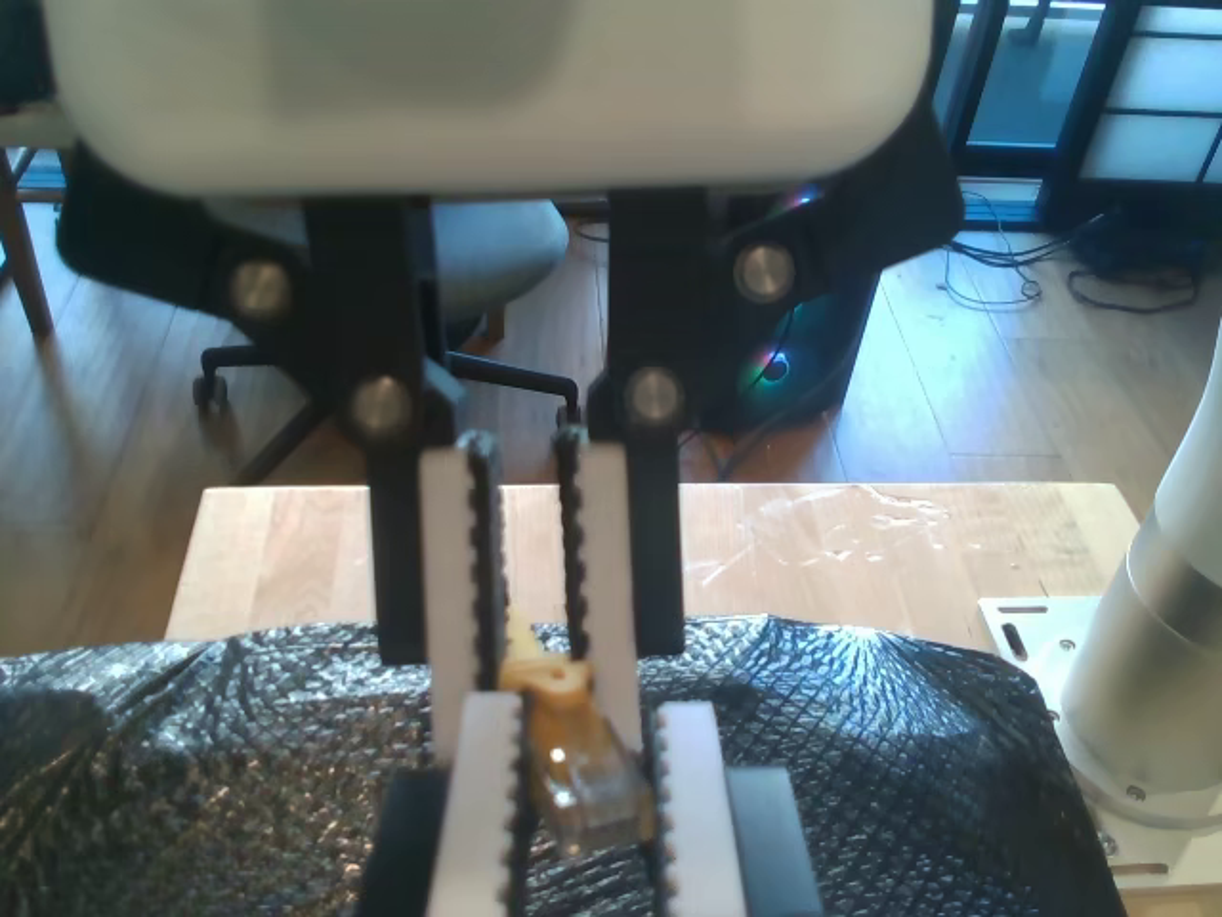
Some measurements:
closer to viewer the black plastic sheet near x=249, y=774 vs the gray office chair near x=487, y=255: the black plastic sheet
